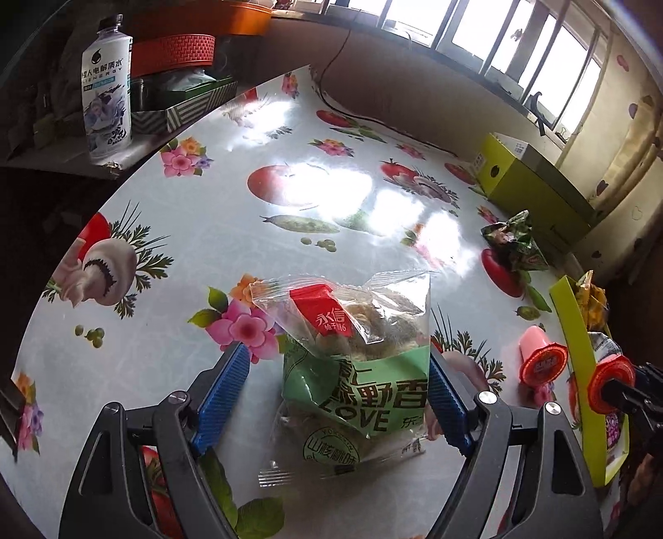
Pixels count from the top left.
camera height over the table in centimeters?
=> 12.6
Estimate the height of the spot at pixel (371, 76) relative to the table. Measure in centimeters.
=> 8.3
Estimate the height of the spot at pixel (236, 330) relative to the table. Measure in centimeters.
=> 0.0
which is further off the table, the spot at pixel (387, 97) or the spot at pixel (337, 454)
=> spot at pixel (387, 97)
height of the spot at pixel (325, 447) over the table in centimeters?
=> 2.3
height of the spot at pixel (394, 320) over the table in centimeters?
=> 5.3
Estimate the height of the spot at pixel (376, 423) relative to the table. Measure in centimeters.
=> 4.1
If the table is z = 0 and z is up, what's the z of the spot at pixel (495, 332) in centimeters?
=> 0.0
